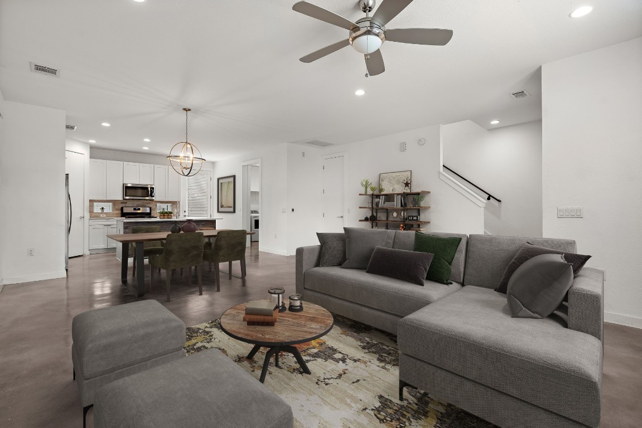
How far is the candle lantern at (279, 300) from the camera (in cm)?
207.0
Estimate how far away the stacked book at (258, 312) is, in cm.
177.9
